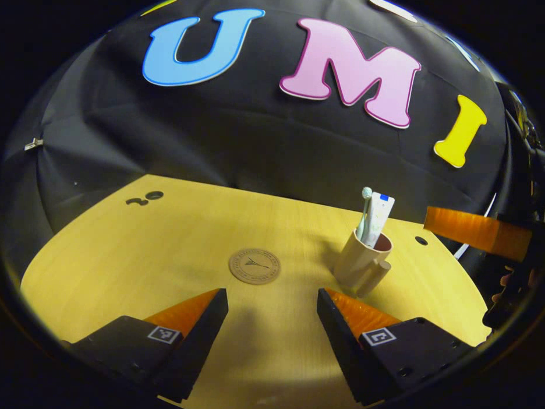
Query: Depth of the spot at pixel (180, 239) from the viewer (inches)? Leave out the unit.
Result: 12.7
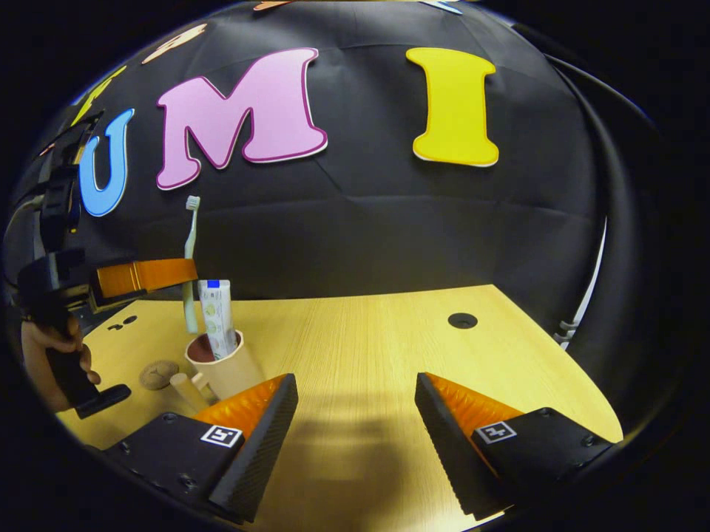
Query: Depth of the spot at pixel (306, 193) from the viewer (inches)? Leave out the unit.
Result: 15.8
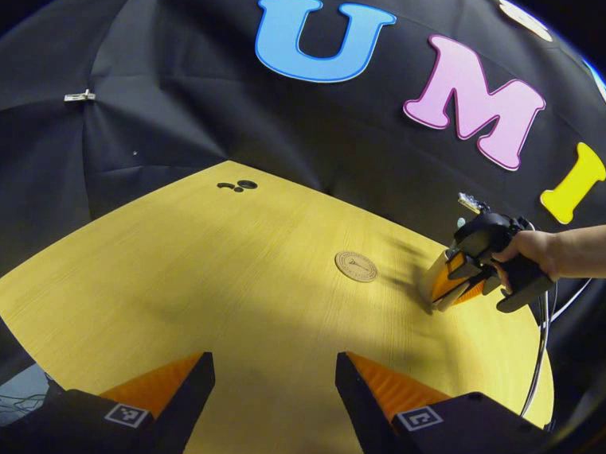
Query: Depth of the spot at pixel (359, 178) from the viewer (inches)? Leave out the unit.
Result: 28.0
